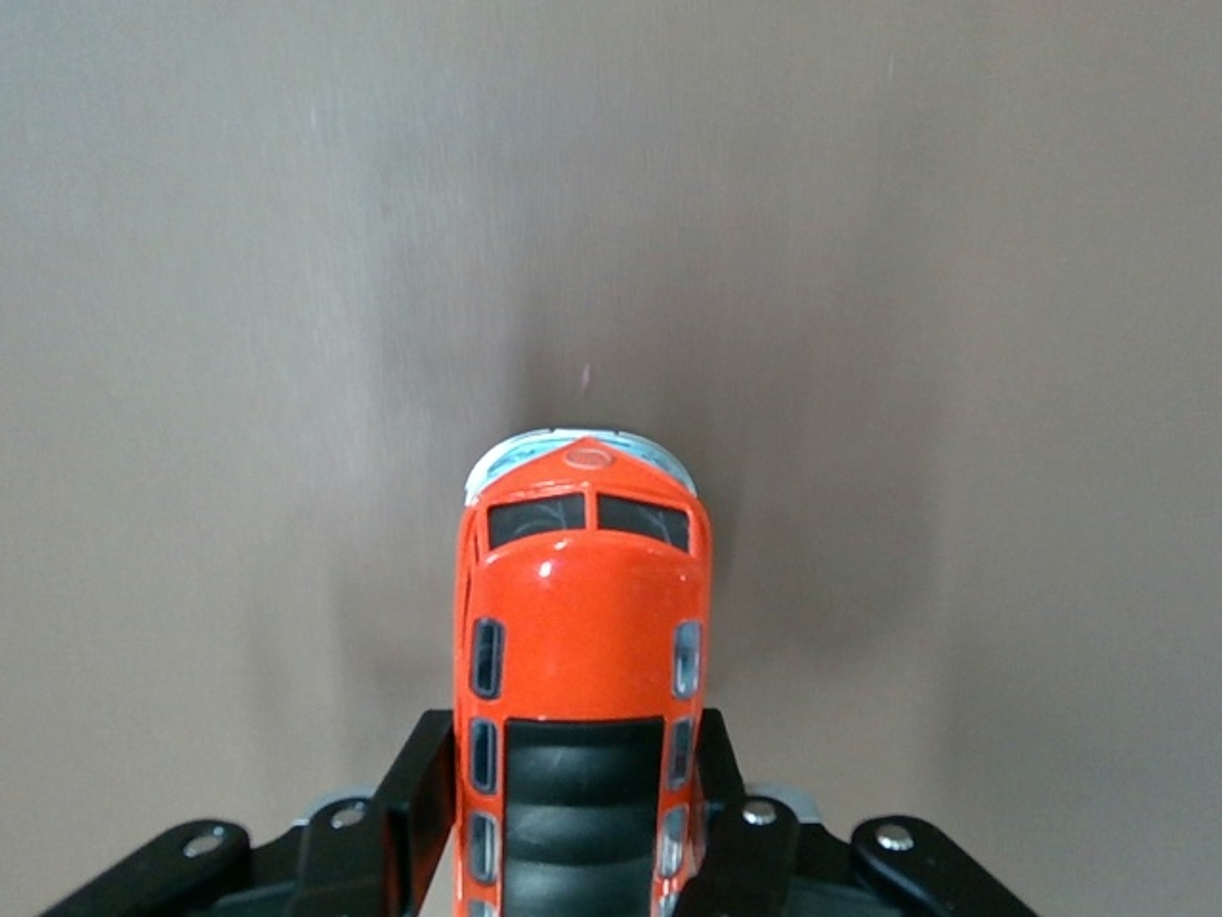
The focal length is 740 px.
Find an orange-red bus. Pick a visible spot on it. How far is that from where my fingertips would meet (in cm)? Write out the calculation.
Where the fingertips would meet: pixel (570, 746), depth ≈ 16.4 cm
Orange-red bus: pixel (583, 535), depth ≈ 12.3 cm
Forward = object depth - fingertip depth = 12.3 - 16.4 = -4.1 cm
Right of the fingertips ≈ 0.5 cm
Down from the fingertips ≈ -5.1 cm
Total distance = √(forward² + right² + down²) = √((-4.1)² + 0.5² + (-5.1)²) = 6.6 cm
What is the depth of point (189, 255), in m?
0.153
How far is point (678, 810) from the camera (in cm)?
13.4
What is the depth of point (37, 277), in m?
0.151
